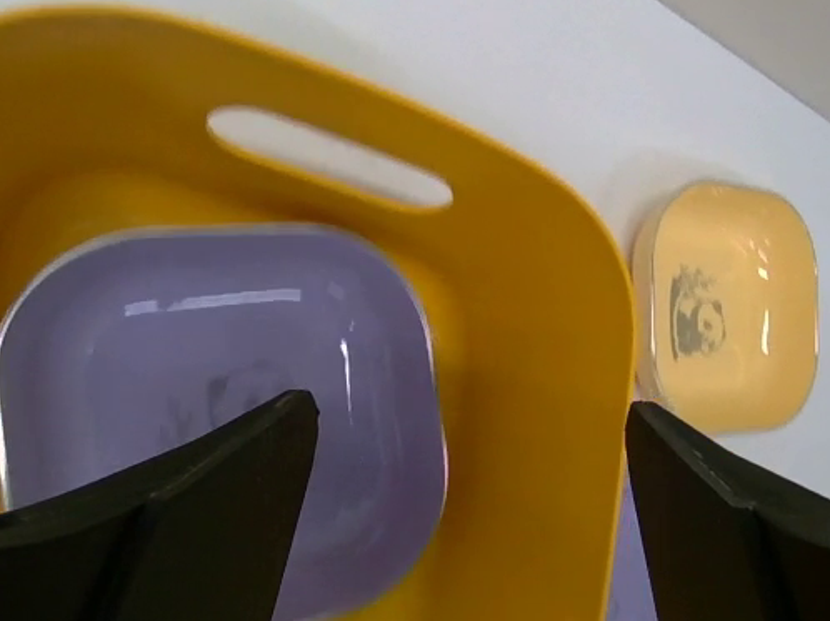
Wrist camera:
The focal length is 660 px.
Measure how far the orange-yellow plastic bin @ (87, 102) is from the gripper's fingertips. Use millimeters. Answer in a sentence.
The separation between the fingertips and the orange-yellow plastic bin measures 131 millimetres.
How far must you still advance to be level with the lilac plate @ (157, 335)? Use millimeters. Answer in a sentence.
To be level with the lilac plate @ (157, 335), the gripper must still advance 68 millimetres.
